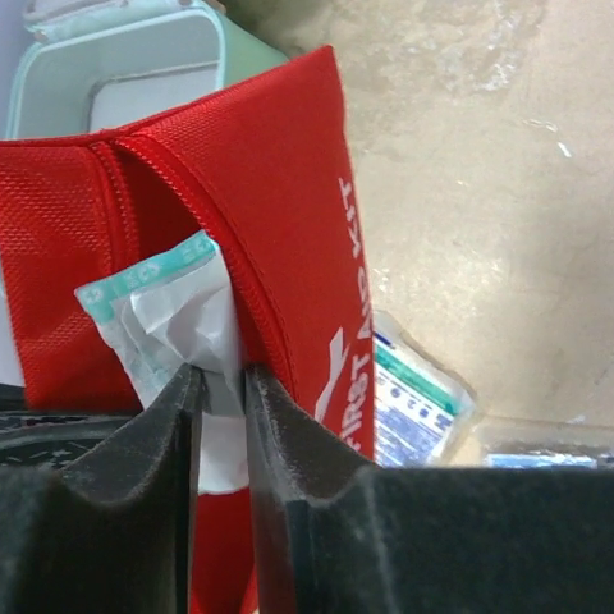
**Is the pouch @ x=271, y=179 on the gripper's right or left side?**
right

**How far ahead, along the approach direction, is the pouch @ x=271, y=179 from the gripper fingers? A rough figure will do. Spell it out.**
four centimetres

